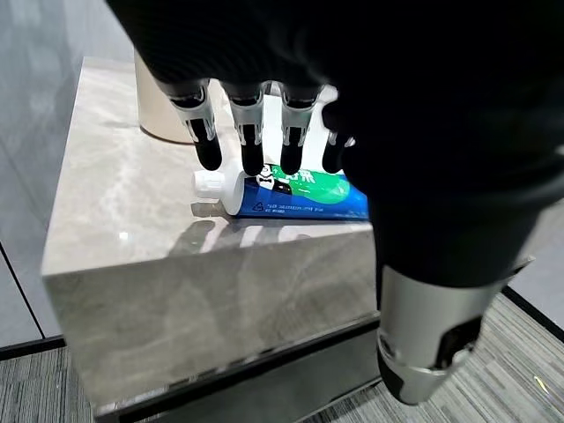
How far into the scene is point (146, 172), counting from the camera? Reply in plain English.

Around 22.1 centimetres.

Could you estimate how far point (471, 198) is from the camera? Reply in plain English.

I'd say 6.1 centimetres.

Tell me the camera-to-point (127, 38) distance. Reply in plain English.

Its depth is about 43.6 centimetres.

